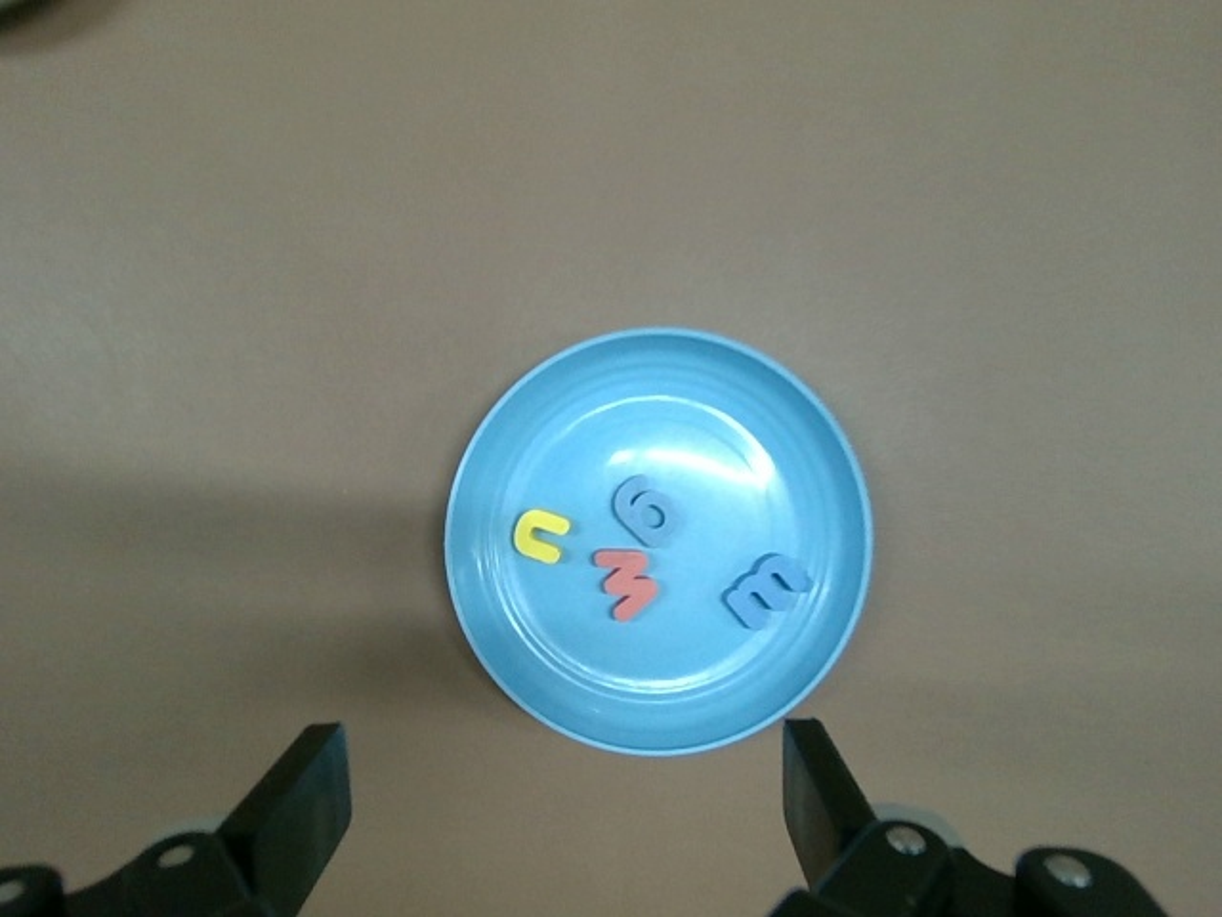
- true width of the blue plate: 19.8 cm
